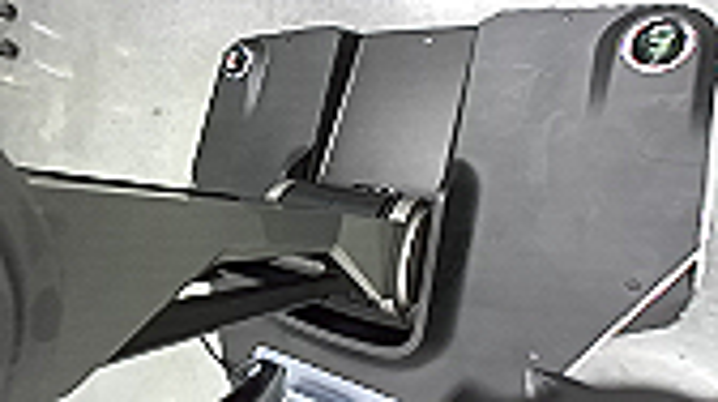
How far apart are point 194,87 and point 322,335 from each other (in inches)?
34.55

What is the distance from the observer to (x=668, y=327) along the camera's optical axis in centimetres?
37.0

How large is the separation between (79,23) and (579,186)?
163.2 centimetres

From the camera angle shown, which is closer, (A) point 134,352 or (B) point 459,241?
(A) point 134,352

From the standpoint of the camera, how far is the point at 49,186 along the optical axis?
0.14 m

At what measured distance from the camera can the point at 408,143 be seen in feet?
1.65

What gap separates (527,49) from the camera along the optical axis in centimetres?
42.7

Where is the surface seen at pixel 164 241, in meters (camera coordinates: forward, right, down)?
(0.171, -0.086, 0.018)

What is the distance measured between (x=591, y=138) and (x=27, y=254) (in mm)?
430

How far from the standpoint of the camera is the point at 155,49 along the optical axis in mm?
1135

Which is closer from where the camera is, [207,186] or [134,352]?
[134,352]

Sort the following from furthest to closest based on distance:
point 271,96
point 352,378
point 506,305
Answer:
point 271,96, point 352,378, point 506,305

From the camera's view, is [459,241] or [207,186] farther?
[207,186]

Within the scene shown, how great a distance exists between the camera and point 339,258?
1.001 ft

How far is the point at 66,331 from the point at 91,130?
1.37 metres

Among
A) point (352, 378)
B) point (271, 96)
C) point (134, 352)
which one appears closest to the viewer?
point (134, 352)

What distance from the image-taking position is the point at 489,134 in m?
0.42

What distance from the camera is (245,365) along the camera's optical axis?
505mm

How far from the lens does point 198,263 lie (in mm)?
186

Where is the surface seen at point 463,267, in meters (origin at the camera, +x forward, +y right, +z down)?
(0.402, 0.110, 0.069)

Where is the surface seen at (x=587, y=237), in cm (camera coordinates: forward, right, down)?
(36.7, 21.8, 3.5)

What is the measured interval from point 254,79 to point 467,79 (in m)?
0.33

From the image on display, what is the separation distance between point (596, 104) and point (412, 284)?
256 mm
